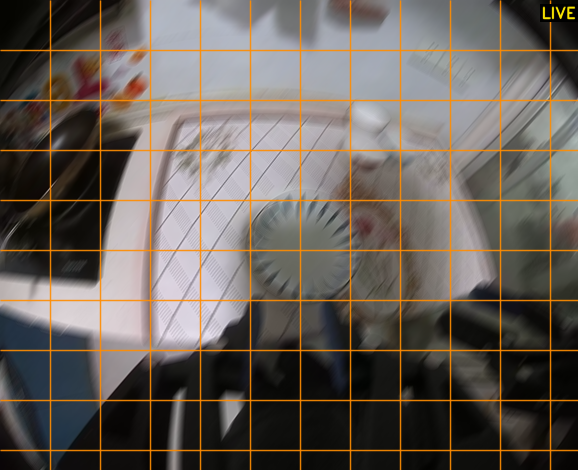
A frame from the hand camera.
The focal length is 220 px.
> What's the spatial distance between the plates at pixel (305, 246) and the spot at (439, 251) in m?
About 0.336 m apart.
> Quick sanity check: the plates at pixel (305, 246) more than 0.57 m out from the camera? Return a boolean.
false
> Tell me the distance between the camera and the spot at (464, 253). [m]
About 0.458 m.
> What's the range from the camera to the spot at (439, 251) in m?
About 0.441 m.
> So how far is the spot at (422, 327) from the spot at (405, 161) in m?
About 0.837 m, straight-line.
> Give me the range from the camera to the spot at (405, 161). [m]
Maybe 0.457 m.
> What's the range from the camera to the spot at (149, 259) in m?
About 0.333 m from the camera.
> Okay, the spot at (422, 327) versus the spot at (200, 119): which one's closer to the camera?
Should be the spot at (200, 119).
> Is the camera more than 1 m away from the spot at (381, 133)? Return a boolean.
false
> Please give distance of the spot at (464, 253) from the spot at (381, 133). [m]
Roughly 0.385 m in a straight line.
